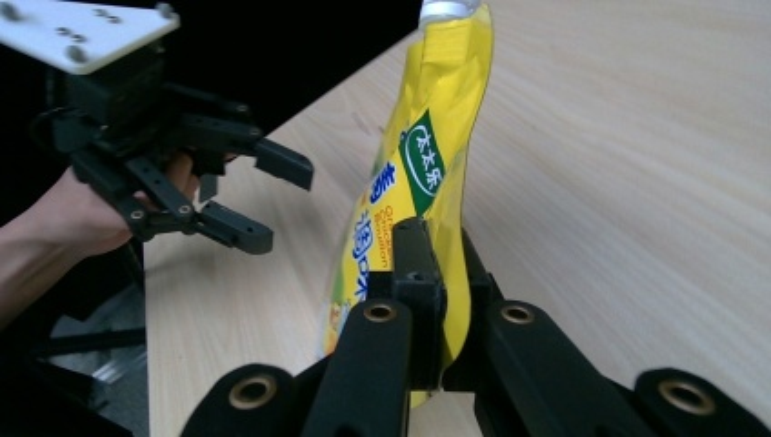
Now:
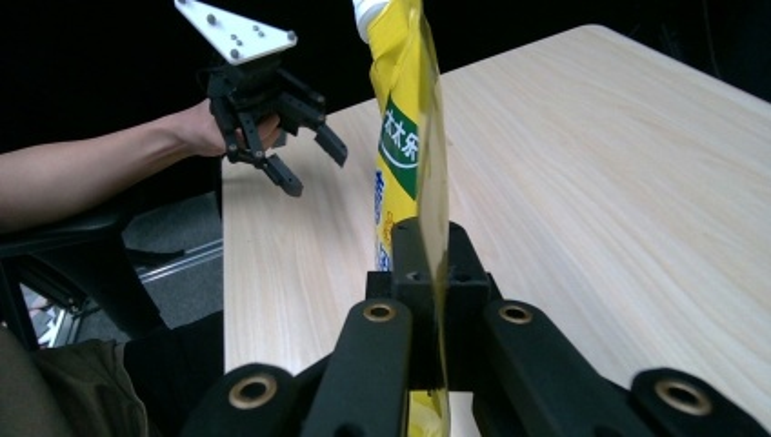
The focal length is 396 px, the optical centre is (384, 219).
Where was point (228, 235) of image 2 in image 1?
[154, 354]
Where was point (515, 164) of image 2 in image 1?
[533, 141]
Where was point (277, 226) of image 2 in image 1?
[216, 325]
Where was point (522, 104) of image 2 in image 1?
[514, 51]
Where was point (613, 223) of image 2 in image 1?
[737, 199]
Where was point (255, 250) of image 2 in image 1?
[191, 372]
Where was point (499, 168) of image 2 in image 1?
[510, 154]
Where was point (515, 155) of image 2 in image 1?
[528, 127]
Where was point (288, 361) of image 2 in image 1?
out of view
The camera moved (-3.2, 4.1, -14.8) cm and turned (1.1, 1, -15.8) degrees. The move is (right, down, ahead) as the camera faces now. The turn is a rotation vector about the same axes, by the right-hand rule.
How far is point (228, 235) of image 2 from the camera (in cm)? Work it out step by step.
Same point in image 1: (154, 354)
Lens distortion: small
With the camera's turn undone = (154, 354) rotated by (-1.1, -1, 15.8) degrees = (114, 294)
Parallax in x = 114 - 228 = -114 px
Pixels from centre = 114 - 384 = -270 px
Depth = (focal length * move right - pixels from centre * move ahead) / parallax = (396 * (-3.2) - (-270) * (-14.8)) / (-114) = (-1267.2 - 3996) / (-114) = -5263.2 / (-114) = 46.2 cm
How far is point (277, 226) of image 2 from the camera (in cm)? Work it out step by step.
Same point in image 1: (216, 325)
Lens distortion: small
With the camera's turn undone = (216, 325) rotated by (-1.1, -1, 15.8) degrees = (183, 283)
Parallax in x = 183 - 277 = -94 px
Pixels from centre = 183 - 384 = -201 px
Depth = (focal length * move right - pixels from centre * move ahead) / parallax = (396 * (-3.2) - (-201) * (-14.8)) / (-94) = (-1267.2 - 2974.8) / (-94) = -4242 / (-94) = 45.1 cm
